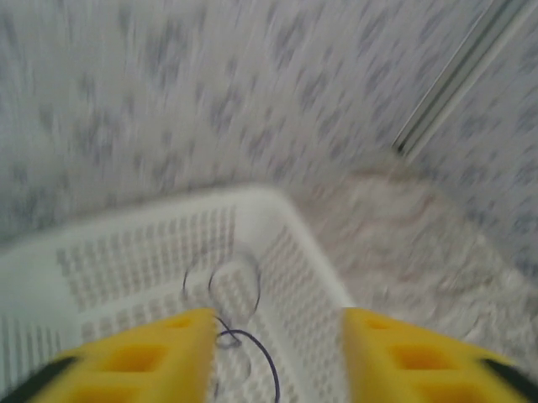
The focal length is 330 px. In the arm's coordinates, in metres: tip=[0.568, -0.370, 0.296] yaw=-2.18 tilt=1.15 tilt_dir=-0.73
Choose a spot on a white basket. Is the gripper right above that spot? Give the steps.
White basket: pixel (90, 280)
Spot straight below the gripper: below the picture
Offset right in the picture ≈ -0.122 m
Offset up in the picture ≈ 0.105 m
Picture right, in the arm's axes = (cos(yaw), sin(yaw)) = (cos(-2.18), sin(-2.18)) = (-0.572, -0.820)
Picture up, in the arm's axes = (-sin(yaw), cos(yaw)) = (0.820, -0.572)
Move = offset right × picture right + offset up × picture up = -0.122 × (-0.572, -0.820) + 0.105 × (0.820, -0.572) = (0.156, 0.040) m
New position = tip + move = (0.568, -0.370) + (0.156, 0.040) = (0.724, -0.330) m
Distance to move = √(0.156² + 0.040²) = 0.161 m
Lined up (within 0.02 m)? 0.161 ≥ 0.02, so no
